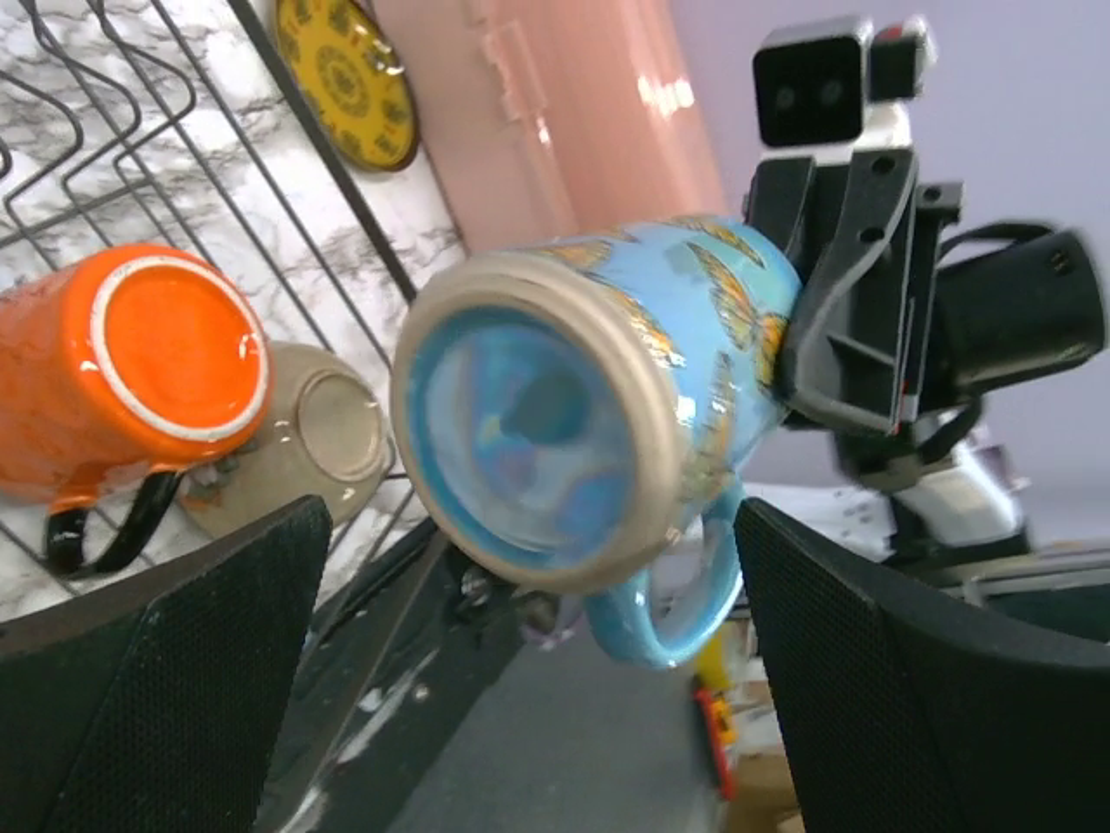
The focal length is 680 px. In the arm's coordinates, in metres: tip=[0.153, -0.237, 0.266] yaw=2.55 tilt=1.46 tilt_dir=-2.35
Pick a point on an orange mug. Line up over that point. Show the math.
Orange mug: pixel (136, 360)
Going straight down, the gripper lands at: (530, 510)
Offset right in the image ≈ -0.026 m
Offset up in the image ≈ 0.073 m
Image right, in the arm's axes = (cos(yaw), sin(yaw)) = (cos(2.55), sin(2.55)) = (-0.830, 0.558)
Image up, in the arm's axes = (-sin(yaw), cos(yaw)) = (-0.558, -0.830)
Move = offset right · image right + offset up · image up = -0.026 · (-0.830, 0.558) + 0.073 · (-0.558, -0.830) = (-0.019, -0.075) m
Goal = tip + move = (0.153, -0.237) + (-0.019, -0.075) = (0.134, -0.312) m
Length of the move = √((-0.019)² + (-0.075)²) = 0.077 m
Already lined up (within 0.02 m)? 0.077 ≥ 0.02, so no
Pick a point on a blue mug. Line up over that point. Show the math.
Blue mug: pixel (580, 398)
Going straight down, the gripper lands at: (530, 510)
Offset right in the image ≈ -0.008 m (measured parallel to the ground, though from here the point appears right of the landing spot)
Offset up in the image ≈ 0.019 m
Image right, in the arm's axes = (cos(yaw), sin(yaw)) = (cos(2.55), sin(2.55)) = (-0.830, 0.558)
Image up, in the arm's axes = (-sin(yaw), cos(yaw)) = (-0.558, -0.830)
Move = offset right · image right + offset up · image up = -0.008 · (-0.830, 0.558) + 0.019 · (-0.558, -0.830) = (-0.004, -0.020) m
Goal = tip + move = (0.153, -0.237) + (-0.004, -0.020) = (0.149, -0.257) m
Length of the move = √((-0.004)² + (-0.020)²) = 0.02040 m
Already lined up (within 0.02 m)? 0.02040 ≥ 0.02, so no
